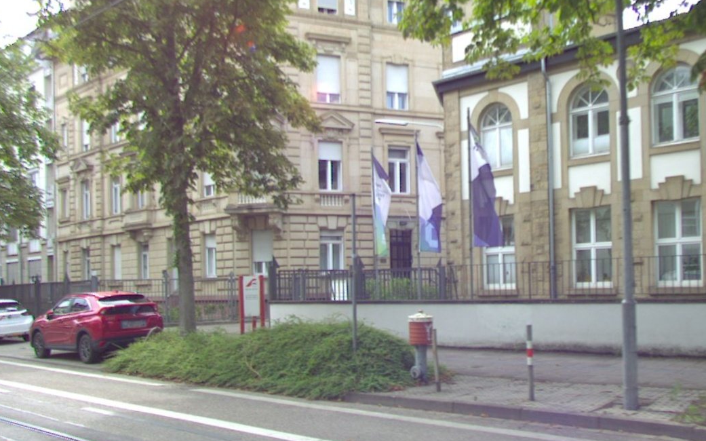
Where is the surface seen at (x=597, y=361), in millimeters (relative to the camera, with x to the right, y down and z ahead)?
(4290, 2403, 11417)

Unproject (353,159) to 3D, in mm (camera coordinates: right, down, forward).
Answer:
(75, -2645, 31190)

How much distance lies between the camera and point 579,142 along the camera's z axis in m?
19.4

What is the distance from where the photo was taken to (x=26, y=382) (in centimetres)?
1353

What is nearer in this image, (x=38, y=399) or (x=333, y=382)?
(x=333, y=382)

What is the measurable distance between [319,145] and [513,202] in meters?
12.4

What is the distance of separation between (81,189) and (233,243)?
15.6 m

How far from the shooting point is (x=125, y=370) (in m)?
14.4

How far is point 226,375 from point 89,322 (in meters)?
5.59

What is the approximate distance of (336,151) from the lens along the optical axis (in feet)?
102

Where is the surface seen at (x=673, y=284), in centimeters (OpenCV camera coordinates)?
(849, 163, 1724)

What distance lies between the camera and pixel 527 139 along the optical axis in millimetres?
20329

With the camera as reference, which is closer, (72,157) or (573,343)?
(573,343)

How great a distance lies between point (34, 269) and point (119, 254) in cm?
1119

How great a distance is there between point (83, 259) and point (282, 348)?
3273cm

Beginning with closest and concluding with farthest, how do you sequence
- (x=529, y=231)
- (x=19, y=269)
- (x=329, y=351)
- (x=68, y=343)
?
(x=329, y=351) → (x=68, y=343) → (x=529, y=231) → (x=19, y=269)

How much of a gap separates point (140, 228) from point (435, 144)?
1547 cm

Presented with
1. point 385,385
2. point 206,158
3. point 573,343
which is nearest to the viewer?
point 385,385

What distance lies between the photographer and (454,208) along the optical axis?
22.0 meters

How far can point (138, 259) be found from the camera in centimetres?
3669

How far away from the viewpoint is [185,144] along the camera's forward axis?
14.5 meters

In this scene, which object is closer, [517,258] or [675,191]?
[675,191]

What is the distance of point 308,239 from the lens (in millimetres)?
30077
